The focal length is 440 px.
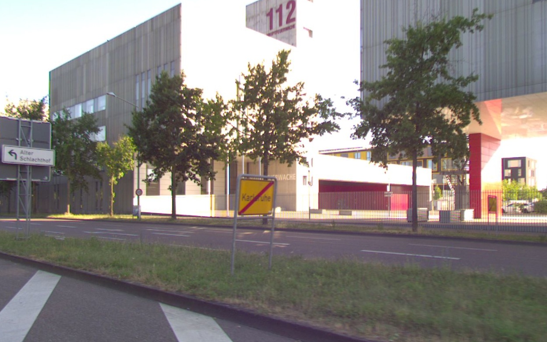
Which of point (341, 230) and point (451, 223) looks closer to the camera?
point (341, 230)

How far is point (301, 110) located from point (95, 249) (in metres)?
15.6

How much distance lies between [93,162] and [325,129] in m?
33.6

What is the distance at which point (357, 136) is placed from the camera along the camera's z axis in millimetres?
22821

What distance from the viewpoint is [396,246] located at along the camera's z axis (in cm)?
1446

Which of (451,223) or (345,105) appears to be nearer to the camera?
(345,105)

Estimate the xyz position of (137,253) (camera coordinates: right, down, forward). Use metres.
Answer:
(-3.30, 1.97, 10.75)

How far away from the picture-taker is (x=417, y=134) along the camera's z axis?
20336 mm

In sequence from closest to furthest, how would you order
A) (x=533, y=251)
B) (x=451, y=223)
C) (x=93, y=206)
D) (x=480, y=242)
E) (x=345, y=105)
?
(x=533, y=251) < (x=480, y=242) < (x=345, y=105) < (x=451, y=223) < (x=93, y=206)

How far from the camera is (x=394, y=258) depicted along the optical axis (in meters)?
11.2

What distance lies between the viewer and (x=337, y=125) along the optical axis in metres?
26.0

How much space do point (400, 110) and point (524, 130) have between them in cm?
2026

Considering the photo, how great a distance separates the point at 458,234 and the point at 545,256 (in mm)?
8832

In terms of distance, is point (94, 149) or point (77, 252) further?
point (94, 149)

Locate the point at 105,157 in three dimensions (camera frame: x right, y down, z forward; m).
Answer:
(-15.62, -1.15, 41.67)

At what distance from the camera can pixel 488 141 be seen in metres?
36.9

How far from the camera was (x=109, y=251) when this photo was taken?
1149cm

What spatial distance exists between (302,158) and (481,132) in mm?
17208

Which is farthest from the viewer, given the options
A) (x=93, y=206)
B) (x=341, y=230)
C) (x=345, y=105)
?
(x=93, y=206)

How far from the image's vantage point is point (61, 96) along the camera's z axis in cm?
6786

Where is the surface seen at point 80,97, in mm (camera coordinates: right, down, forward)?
(-26836, -9952, 62946)

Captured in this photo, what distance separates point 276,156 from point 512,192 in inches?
542

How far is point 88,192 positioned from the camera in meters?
50.9
